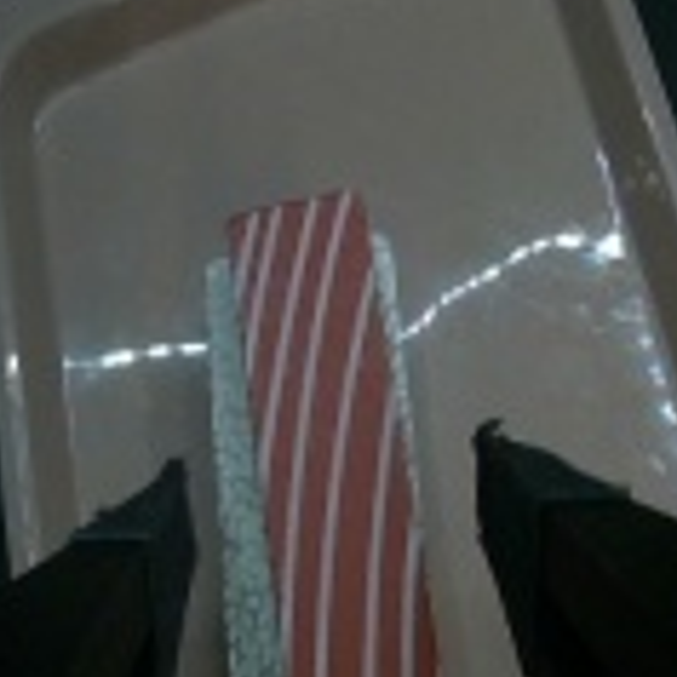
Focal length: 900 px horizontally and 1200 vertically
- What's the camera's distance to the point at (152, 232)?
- about 8.0 inches
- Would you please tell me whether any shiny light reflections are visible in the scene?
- Yes, bright light reflections are visible.
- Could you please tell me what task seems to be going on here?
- The gripper seems to be reaching to pick up an object from a tray, or setting it down there.
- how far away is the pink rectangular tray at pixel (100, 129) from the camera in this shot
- about 8.3 inches
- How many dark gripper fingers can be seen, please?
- Two gripper fingers
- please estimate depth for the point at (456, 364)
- about 7.7 inches
